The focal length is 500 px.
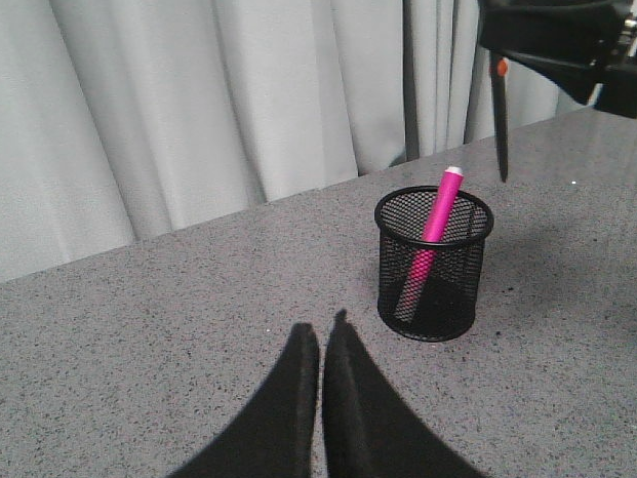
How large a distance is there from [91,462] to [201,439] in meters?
0.069

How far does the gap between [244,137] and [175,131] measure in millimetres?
94

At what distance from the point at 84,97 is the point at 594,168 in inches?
23.15

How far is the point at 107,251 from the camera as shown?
529mm

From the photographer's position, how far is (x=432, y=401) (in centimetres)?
35.9

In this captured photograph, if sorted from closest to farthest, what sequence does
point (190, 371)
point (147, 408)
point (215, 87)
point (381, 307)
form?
point (147, 408) → point (190, 371) → point (381, 307) → point (215, 87)

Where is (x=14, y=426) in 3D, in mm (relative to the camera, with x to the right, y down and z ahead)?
(-209, 128, 358)

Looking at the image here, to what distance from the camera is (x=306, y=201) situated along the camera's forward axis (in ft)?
1.981

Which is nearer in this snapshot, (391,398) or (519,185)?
(391,398)

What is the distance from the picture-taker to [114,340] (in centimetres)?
42.4

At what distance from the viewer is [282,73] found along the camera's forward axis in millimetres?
529

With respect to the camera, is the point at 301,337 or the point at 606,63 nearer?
the point at 301,337

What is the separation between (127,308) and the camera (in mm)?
456

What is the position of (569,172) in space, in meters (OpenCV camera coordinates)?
(0.315, -0.083, 0.632)

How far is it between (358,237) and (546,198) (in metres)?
0.230

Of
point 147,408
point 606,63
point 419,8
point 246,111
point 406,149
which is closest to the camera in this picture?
point 606,63

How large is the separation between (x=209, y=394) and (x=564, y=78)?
30.7 cm

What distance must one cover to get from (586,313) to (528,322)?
0.051 meters

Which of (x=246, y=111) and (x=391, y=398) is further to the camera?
(x=246, y=111)

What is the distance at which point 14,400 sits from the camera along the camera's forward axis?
0.377 meters

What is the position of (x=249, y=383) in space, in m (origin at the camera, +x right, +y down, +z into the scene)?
(-0.051, 0.106, 0.381)

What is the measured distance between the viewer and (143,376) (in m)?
0.390

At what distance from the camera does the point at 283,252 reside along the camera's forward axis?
1.696 feet
